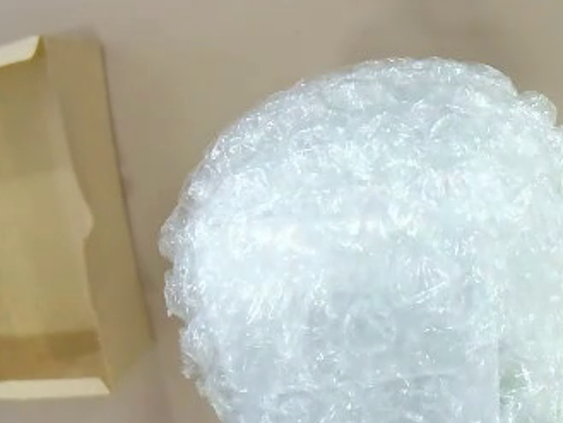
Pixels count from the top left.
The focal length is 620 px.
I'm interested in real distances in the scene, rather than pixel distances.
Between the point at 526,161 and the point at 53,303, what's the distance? Approx. 475 mm.
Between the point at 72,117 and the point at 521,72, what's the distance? Approx. 309 mm.
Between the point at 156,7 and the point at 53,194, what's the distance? Approx. 167 mm.
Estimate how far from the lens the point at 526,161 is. Approx. 96 mm.
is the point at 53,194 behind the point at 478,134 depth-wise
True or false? True.
